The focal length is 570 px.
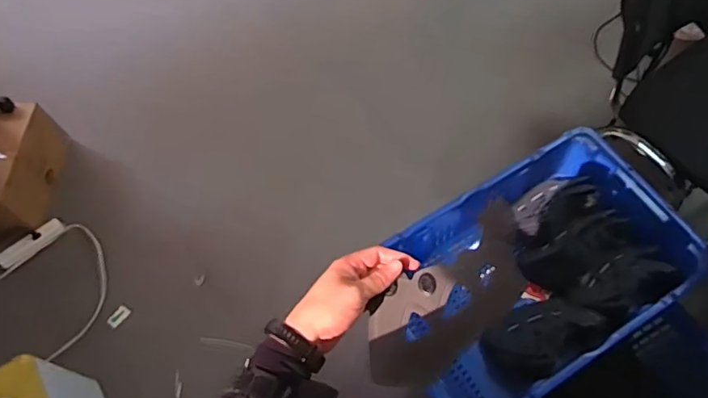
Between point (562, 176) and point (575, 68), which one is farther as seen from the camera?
point (575, 68)

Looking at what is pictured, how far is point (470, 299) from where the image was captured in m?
0.614

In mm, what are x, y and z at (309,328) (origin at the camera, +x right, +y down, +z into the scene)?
(-44, 132, 576)

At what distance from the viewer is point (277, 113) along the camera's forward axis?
7.553 feet

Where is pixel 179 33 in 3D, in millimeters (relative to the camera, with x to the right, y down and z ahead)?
(-673, -641, 2227)

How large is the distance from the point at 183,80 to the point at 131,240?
2.177 feet

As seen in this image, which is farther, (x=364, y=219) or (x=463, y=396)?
(x=364, y=219)

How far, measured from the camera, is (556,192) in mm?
1395

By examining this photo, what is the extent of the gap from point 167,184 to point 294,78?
668mm

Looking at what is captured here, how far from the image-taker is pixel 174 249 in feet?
6.405

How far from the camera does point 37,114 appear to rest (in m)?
1.938

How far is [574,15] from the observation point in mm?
2055

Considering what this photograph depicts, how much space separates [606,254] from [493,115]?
3.161 feet

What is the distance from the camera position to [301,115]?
2.315 m

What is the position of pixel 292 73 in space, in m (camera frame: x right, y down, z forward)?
(-0.251, -0.515, 2.336)

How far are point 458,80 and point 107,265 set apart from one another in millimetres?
1466

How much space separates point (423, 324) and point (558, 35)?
5.871 feet

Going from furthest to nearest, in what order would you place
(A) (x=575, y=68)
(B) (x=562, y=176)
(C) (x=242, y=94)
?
1. (C) (x=242, y=94)
2. (A) (x=575, y=68)
3. (B) (x=562, y=176)

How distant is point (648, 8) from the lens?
1355 millimetres

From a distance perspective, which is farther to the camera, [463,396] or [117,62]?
[117,62]

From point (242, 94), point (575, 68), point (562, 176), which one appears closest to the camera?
point (562, 176)

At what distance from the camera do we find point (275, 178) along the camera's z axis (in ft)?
7.284

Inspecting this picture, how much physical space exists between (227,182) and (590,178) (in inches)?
50.65
